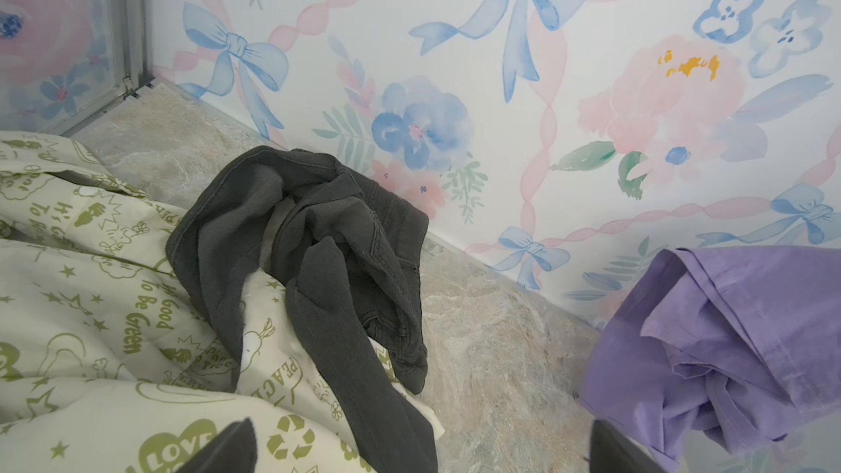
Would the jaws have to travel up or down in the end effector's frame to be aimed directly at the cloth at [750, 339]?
Down
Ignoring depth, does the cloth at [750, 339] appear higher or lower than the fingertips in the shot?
Higher
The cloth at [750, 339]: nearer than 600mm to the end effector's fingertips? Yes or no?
Yes
